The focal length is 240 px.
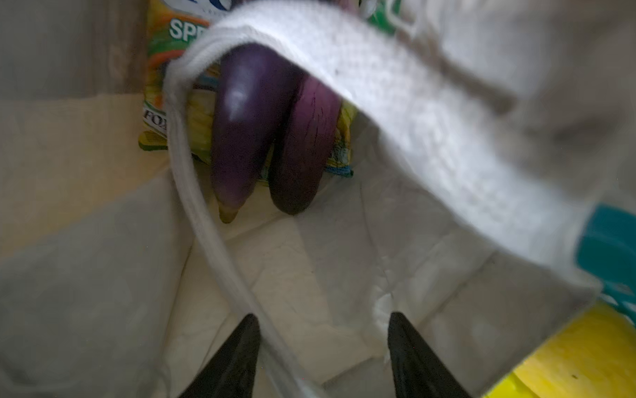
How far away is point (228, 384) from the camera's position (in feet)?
0.224

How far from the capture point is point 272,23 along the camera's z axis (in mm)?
76

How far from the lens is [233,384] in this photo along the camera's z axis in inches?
2.89

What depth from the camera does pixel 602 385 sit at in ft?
0.330

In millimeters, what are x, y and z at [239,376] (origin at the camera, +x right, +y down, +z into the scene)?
(-25, 54, 79)

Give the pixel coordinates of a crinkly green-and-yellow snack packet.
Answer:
(197, 126)

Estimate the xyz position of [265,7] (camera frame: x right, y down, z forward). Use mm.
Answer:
(-17, -60, 77)

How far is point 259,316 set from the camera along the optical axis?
0.122 meters

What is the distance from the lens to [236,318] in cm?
14.2

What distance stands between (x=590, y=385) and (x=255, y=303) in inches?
6.33

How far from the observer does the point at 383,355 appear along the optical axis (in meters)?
0.150

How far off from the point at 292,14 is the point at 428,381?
0.344 ft

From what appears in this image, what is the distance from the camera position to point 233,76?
0.326 ft
